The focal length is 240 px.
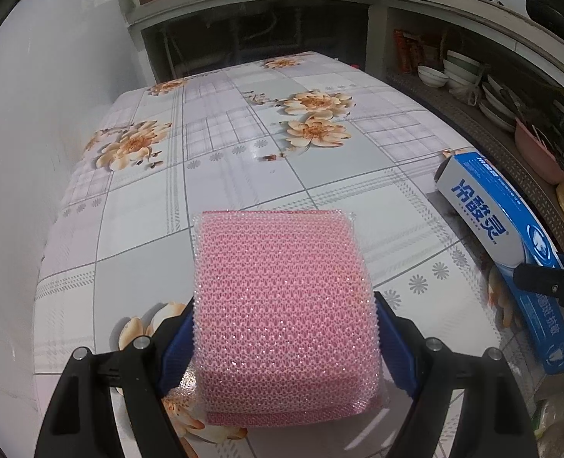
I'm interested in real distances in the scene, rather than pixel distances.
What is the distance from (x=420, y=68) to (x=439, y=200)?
844mm

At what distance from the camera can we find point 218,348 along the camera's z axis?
0.258 ft

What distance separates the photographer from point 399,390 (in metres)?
0.099

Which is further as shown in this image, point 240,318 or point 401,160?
point 401,160

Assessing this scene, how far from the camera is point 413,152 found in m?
0.221

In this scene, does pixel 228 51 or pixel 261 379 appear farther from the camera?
pixel 228 51

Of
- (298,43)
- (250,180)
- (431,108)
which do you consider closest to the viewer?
(250,180)

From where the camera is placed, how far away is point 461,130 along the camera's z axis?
23.08 inches

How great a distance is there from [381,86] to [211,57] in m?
1.237

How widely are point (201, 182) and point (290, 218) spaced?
129 millimetres

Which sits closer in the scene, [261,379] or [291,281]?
[261,379]

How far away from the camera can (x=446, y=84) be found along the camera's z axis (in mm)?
617

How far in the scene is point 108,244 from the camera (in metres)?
0.173

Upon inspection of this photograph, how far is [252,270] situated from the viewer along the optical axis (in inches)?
3.80

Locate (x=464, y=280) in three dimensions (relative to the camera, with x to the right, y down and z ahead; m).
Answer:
(0.135, 0.037, 0.134)

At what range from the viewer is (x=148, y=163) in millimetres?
242

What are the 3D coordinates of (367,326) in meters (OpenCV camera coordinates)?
(0.035, 0.039, 0.085)

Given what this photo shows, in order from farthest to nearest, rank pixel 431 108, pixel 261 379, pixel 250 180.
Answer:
1. pixel 431 108
2. pixel 250 180
3. pixel 261 379

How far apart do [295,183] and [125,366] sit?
178mm

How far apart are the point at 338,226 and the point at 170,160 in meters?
0.215

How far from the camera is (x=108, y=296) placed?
0.143m

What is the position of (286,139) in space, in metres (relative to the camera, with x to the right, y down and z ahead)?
(0.005, -0.096, 0.242)

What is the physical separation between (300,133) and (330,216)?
16.4 cm
